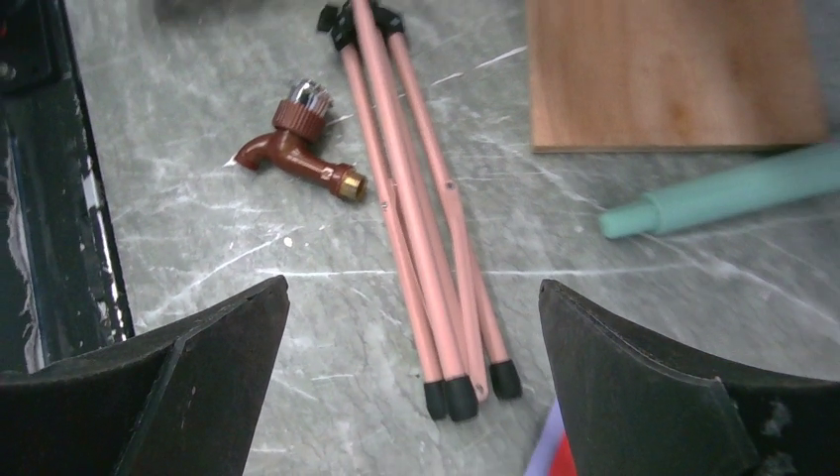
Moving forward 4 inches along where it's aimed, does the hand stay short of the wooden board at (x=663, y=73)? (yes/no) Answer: Yes.
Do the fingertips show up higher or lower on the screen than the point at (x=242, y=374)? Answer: Higher.
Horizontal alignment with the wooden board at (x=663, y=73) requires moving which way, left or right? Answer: right
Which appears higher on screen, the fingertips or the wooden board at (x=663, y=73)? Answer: The wooden board at (x=663, y=73).
